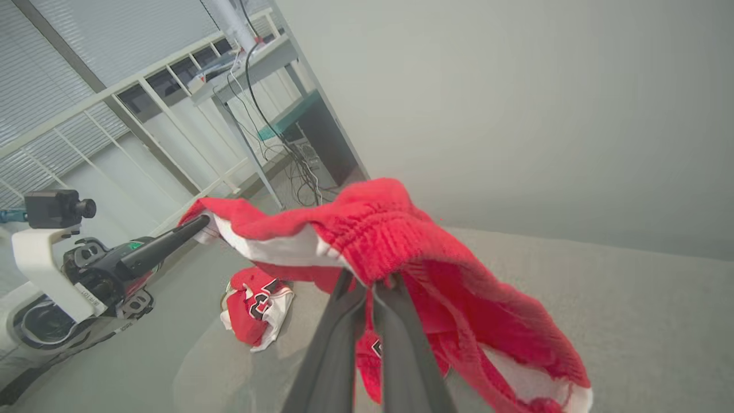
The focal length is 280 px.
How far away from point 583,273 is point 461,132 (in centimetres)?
35.5

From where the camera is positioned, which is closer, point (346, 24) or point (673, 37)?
point (673, 37)

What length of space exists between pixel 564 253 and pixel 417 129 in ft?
1.31

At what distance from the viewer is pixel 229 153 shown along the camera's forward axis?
178.9 centimetres

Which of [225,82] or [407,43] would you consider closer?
[407,43]

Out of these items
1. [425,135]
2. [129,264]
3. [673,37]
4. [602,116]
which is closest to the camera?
[129,264]

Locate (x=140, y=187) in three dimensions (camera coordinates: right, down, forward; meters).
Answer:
(-1.300, -0.100, 1.599)

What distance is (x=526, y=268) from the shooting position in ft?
1.22

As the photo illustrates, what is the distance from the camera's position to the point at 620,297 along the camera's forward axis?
291 millimetres

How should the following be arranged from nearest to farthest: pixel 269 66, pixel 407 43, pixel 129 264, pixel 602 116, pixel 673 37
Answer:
pixel 129 264
pixel 673 37
pixel 602 116
pixel 407 43
pixel 269 66

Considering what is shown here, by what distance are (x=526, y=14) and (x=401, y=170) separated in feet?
1.45

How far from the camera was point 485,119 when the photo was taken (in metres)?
0.54

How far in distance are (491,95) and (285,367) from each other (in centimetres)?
56.6

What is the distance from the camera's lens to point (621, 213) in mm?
506

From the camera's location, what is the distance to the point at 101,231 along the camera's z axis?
153.0 centimetres

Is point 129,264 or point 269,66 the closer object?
point 129,264

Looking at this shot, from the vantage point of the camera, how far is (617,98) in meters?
0.40

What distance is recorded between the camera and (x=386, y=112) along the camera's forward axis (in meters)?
0.67

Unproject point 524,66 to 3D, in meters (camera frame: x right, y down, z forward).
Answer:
(0.254, -0.221, 0.445)

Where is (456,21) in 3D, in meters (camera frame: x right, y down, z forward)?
(0.148, -0.302, 0.459)

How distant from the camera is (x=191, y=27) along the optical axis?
1520 millimetres

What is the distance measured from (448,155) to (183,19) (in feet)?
5.60

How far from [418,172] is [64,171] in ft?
5.90
